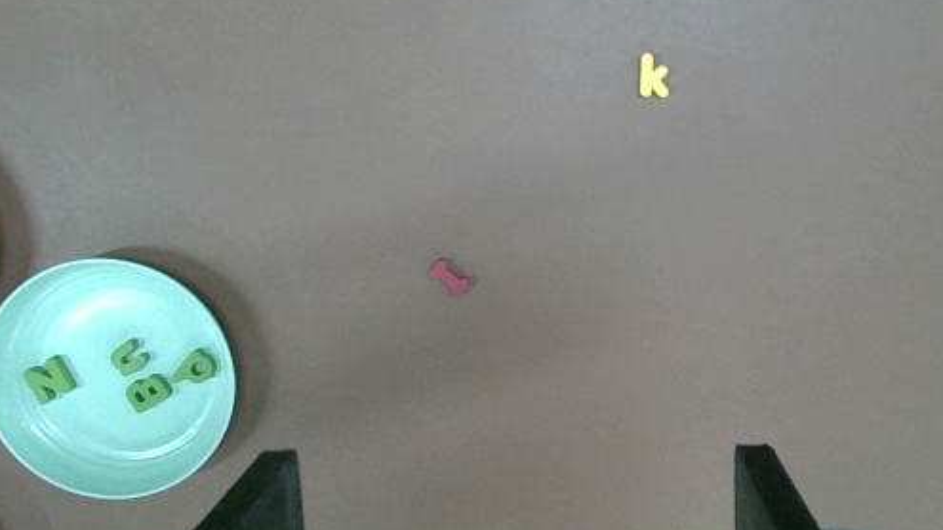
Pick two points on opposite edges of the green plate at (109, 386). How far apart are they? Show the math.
True size ≈ 19.8 cm
Opposite edges: (108, 260), (108, 498)
Size in pixels = 498 - 260 = 238 px
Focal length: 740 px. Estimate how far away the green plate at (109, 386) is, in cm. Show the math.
Distance from the camera = focal length * true size / size in pixels = 740 * 19.8 / 238 = 61.6 cm
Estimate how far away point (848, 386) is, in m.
0.621
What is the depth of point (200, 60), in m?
0.573
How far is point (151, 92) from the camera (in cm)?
57.6
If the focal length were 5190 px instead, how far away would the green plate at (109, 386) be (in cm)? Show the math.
Distance from the camera = focal length * true size / size in pixels = 5190 * 19.8 / 238 = 431.8 cm
